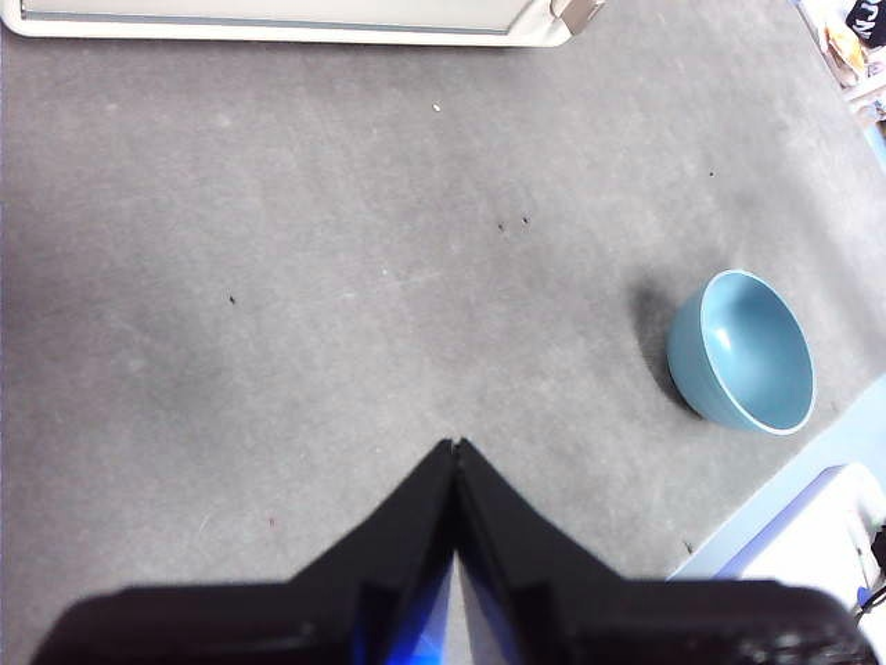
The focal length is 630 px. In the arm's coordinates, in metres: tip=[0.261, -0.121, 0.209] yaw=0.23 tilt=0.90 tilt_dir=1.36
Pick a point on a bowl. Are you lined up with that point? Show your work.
Bowl: pixel (748, 353)
Going straight down, the gripper lands at: (247, 563)
Offset right in the picture ≈ 0.364 m
Offset up in the picture ≈ 0.167 m
Picture right, in the arm's axes = (cos(yaw), sin(yaw)) = (cos(0.23), sin(0.23)) = (0.974, 0.228)
Picture up, in the arm's axes = (-sin(yaw), cos(yaw)) = (-0.228, 0.974)
Move = offset right * picture right + offset up * picture up = 0.364 * (0.974, 0.228) + 0.167 * (-0.228, 0.974) = (0.316, 0.246) m
New position = tip + move = (0.261, -0.121) + (0.316, 0.246) = (0.577, 0.125) m
Distance to move = sqrt(0.316^2 + 0.246^2) = 0.400 m
Lined up (within 0.02 m)? 0.400 >= 0.02, so no
